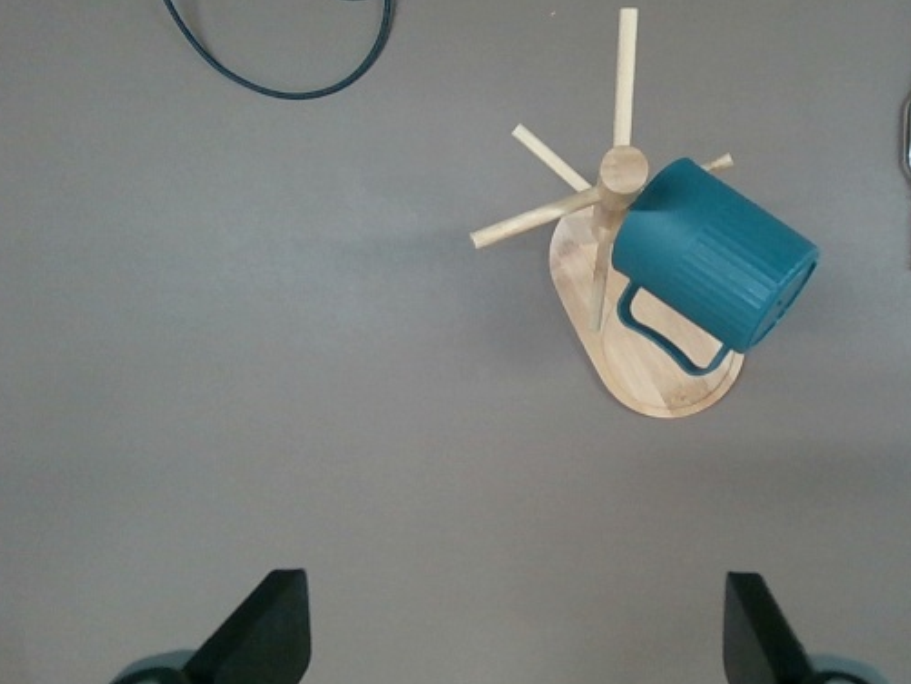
end effector approach distance the cup: 9.4 inches.
sideways and up-down end effector shift to the cup: 3.4 inches to the right and 3.9 inches up.
